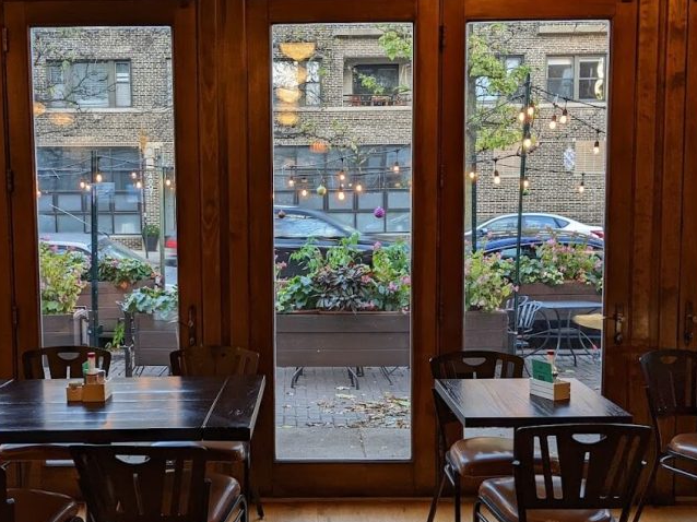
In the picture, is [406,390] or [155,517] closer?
[155,517]

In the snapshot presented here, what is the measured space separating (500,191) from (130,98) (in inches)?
77.5

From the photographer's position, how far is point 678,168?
4194mm

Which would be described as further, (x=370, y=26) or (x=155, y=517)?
(x=370, y=26)

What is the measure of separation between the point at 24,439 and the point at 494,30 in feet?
9.75

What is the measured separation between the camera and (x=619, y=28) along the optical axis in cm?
414

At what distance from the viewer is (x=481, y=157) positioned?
4.18 metres

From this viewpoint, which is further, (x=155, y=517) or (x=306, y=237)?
(x=306, y=237)

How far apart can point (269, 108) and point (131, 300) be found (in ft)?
4.08

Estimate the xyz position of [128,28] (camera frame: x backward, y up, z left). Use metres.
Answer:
(-3.98, 1.18, 1.12)

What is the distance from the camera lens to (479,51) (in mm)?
4149

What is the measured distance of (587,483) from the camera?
2693 millimetres

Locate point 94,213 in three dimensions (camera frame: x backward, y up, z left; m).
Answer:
(-4.07, 0.25, 1.33)

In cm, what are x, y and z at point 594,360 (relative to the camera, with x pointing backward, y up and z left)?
(-430, -52, -127)

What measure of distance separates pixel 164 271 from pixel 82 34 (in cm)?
128

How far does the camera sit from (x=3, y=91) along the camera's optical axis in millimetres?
3904

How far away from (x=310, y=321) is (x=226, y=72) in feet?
4.47

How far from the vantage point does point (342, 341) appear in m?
4.27

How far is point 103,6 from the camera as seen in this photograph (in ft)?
12.9

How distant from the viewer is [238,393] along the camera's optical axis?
3.27 metres

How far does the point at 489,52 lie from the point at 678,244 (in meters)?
1.36
